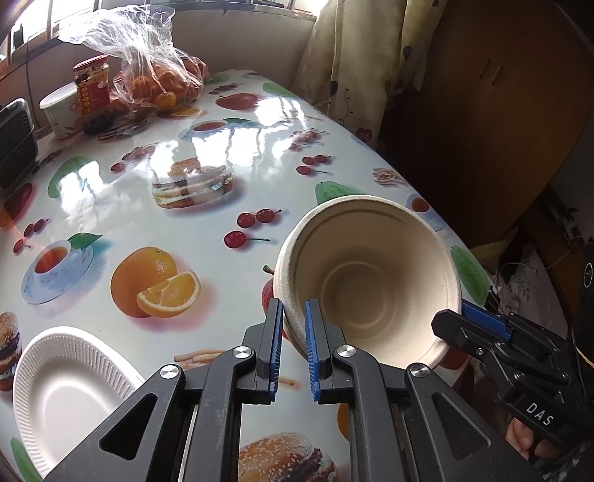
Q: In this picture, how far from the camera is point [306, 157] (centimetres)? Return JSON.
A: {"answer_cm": 31.7}
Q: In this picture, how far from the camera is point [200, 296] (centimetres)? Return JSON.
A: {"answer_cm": 17.4}
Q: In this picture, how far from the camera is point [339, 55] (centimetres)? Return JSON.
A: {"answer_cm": 43.6}
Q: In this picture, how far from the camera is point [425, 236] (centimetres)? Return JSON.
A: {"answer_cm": 16.5}
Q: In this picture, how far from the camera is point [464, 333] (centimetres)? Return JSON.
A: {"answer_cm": 10.7}
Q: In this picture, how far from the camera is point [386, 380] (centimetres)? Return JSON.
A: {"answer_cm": 6.7}
